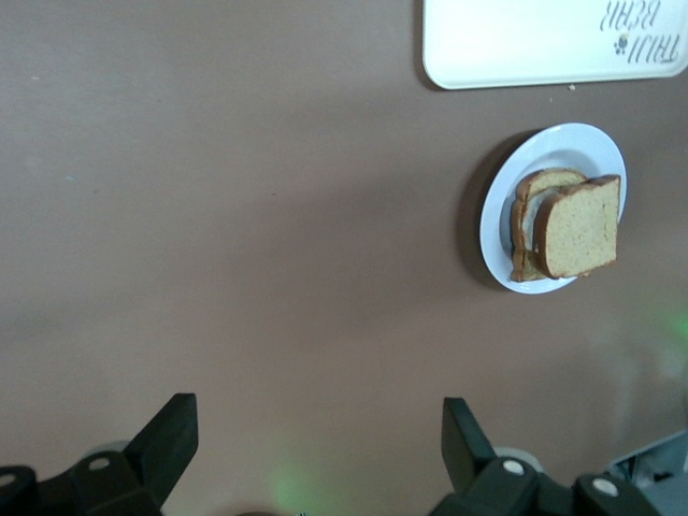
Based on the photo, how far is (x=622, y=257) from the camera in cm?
63.6

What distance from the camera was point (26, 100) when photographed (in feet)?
1.169

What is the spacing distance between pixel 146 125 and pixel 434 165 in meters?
0.308

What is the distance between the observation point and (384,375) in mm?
580

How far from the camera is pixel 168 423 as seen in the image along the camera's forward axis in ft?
0.414

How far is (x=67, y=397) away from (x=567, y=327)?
68.9 cm

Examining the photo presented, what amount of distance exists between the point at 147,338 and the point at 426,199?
0.358 m

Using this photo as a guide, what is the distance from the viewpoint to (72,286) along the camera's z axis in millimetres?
420

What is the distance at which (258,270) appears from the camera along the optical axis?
18.58 inches

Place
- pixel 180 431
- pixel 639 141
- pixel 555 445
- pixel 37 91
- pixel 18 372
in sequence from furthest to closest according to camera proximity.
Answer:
pixel 555 445
pixel 639 141
pixel 18 372
pixel 37 91
pixel 180 431

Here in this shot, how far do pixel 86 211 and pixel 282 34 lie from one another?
0.253m

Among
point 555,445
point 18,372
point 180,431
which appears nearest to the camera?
point 180,431

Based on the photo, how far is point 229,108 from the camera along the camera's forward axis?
1.326 feet

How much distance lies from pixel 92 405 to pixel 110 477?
17.85 inches

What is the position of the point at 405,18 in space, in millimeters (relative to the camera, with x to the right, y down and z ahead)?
(60, -249, 422)

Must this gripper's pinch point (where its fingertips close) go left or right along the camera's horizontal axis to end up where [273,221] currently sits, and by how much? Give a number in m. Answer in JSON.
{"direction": "left", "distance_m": 0.071}

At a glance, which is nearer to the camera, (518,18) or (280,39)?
(280,39)

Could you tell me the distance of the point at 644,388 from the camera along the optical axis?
77.5cm

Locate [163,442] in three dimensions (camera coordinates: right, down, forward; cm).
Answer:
(-5.5, 5.3, 12.3)

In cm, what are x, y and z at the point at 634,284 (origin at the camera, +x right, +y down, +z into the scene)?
(46.4, 3.5, 66.6)

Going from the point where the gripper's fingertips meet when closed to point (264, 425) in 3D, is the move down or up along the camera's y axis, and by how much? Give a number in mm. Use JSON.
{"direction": "down", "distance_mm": 153}

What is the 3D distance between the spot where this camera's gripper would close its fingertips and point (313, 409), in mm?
424

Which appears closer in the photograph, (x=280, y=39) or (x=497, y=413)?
(x=280, y=39)

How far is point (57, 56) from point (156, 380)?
1.113 feet

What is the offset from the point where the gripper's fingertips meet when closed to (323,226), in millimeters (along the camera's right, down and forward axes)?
(-17, -104, 311)

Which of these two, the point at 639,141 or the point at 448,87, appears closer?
the point at 448,87

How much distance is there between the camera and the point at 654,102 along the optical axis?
550 mm
